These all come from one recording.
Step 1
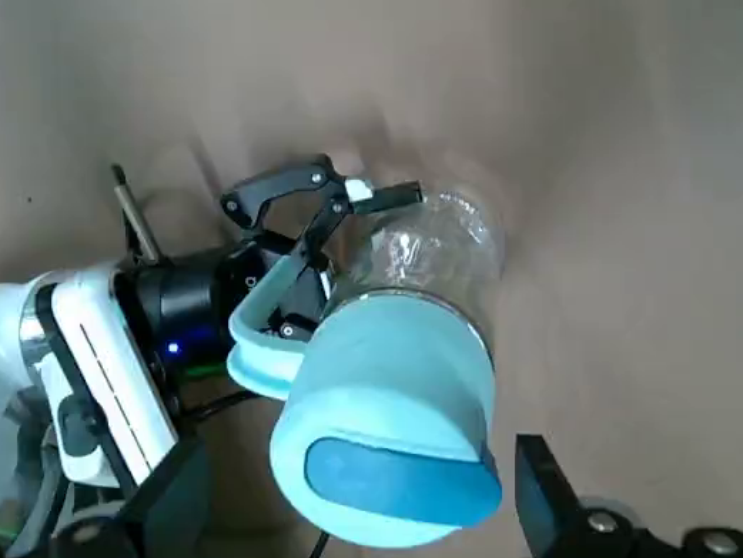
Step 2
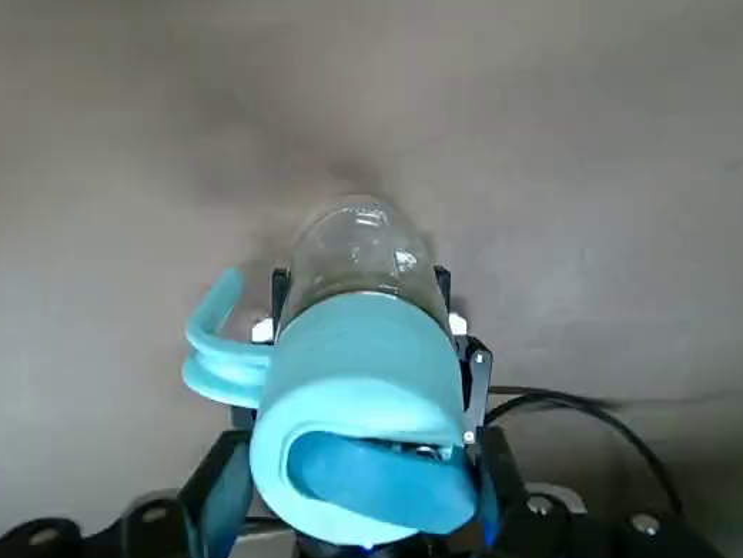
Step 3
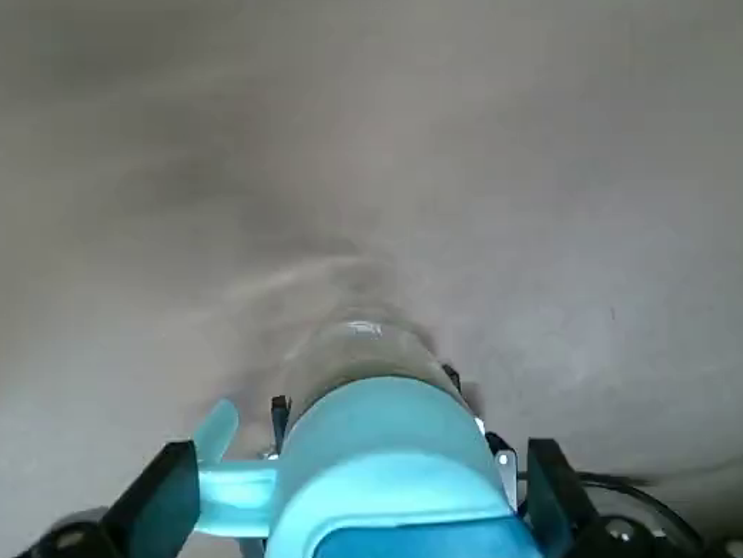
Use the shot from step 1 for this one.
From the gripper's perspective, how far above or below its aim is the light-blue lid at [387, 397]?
Up 20 mm
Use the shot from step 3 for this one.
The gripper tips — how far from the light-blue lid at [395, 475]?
30 mm
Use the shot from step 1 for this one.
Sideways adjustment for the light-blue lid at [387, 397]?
Right 7 mm
